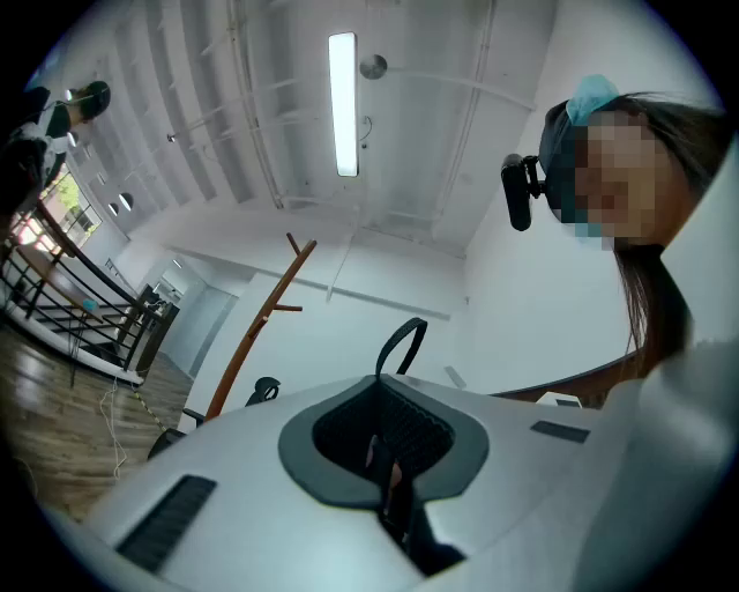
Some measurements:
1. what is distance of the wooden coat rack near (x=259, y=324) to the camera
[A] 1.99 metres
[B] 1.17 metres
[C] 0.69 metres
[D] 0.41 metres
D
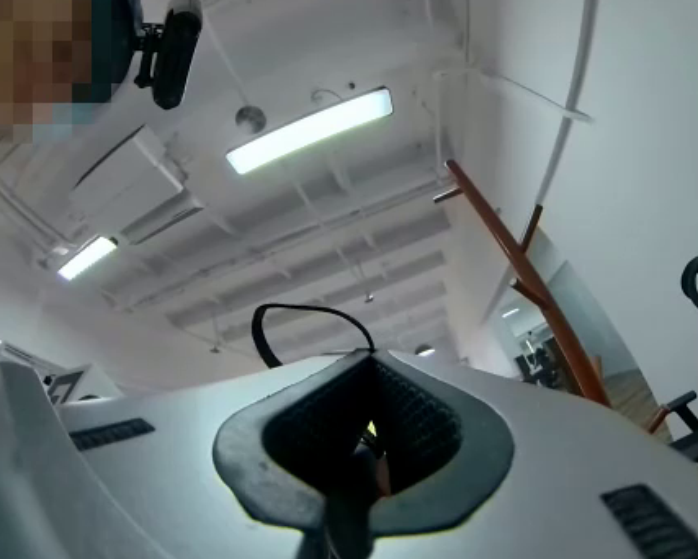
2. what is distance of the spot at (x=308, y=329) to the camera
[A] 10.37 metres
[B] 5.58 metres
B
